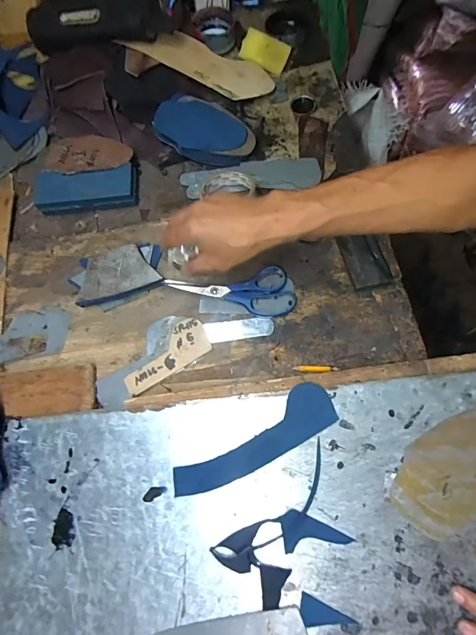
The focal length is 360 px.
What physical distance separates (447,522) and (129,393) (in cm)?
38.8

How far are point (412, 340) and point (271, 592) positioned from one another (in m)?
0.332

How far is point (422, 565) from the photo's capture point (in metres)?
0.369

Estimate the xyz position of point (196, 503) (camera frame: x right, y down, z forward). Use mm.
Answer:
(-47, 211, 406)

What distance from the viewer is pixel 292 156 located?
59.2 cm

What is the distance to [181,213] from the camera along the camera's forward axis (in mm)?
399

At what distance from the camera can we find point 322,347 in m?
0.471

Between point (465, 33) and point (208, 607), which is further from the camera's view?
point (465, 33)

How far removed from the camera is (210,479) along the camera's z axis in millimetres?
411

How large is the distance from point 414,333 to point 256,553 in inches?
12.73

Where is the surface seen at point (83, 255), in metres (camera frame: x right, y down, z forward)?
(-0.233, -0.093, 0.540)

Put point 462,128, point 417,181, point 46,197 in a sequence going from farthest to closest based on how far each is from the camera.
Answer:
point 462,128
point 46,197
point 417,181

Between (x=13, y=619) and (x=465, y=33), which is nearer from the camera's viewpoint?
(x=13, y=619)

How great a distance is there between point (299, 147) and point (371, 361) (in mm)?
374

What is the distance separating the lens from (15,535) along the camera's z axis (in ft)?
1.344

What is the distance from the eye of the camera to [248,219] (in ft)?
1.226

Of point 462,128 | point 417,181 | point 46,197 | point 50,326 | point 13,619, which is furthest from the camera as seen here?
point 462,128

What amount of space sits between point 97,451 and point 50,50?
655 millimetres

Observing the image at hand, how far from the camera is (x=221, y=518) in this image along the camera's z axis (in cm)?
39.9

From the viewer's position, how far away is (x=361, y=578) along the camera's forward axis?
1.217 ft

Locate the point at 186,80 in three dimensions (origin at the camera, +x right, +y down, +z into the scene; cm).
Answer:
(-8.5, -39.6, 59.8)

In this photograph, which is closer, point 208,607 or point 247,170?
point 208,607

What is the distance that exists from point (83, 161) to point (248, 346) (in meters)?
0.401
